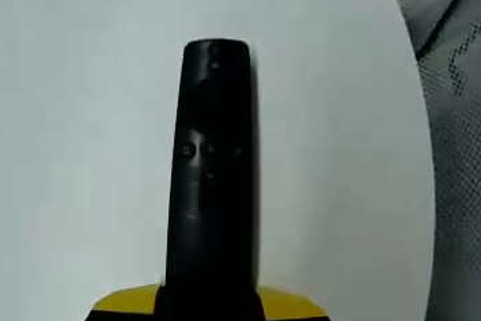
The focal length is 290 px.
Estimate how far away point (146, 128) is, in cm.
15.8
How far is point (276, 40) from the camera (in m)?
0.176
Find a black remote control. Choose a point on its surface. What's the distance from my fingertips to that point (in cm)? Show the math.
Where the fingertips would meet: at (206, 254), depth ≈ 12.4 cm
Black remote control: at (208, 294), depth ≈ 10.8 cm
Forward = object depth − fingertip depth = 10.8 − 12.4 = -1.6 cm
Right of the fingertips ≈ 0.1 cm
Down from the fingertips ≈ 1.2 cm
Distance = √(forward² + right² + down²) = √((-1.6)² + 0.1² + 1.2²) = 2.0 cm
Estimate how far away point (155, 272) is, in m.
0.131
